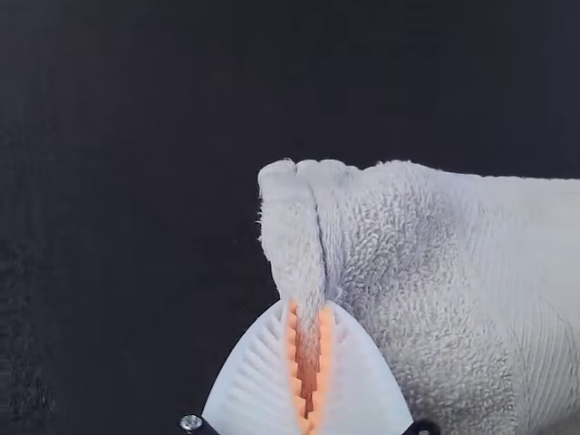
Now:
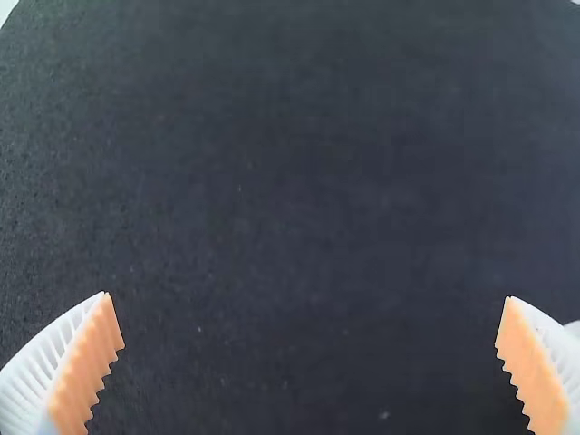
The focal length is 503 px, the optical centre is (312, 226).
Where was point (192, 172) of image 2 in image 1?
[162, 17]
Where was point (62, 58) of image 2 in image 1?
out of view
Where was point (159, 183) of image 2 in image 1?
[125, 33]
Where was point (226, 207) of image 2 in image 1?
[200, 43]
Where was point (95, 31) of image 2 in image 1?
out of view
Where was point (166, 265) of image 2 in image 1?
[131, 111]
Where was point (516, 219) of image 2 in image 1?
[535, 49]
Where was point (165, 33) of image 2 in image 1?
out of view
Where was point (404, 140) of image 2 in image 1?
out of view
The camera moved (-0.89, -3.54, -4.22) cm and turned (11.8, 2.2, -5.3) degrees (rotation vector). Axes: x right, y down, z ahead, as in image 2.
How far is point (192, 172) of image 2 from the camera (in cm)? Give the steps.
In image 1: (162, 17)
Lens distortion: too large to triangulate
Depth ≈ 28.4 cm
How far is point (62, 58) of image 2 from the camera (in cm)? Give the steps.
In image 1: out of view, so can't triangulate
Depth ≈ 32.2 cm
